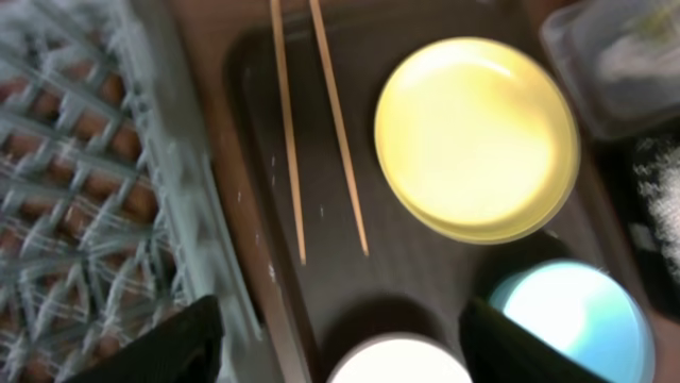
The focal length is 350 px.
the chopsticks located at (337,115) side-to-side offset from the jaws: Left: 0.5 centimetres.
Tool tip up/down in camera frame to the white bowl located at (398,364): Down.
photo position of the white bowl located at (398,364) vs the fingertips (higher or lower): Lower.
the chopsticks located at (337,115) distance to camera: 31.8 centimetres.
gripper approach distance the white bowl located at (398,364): 12.1 centimetres.
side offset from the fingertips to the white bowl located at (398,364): Right: 4.7 centimetres.
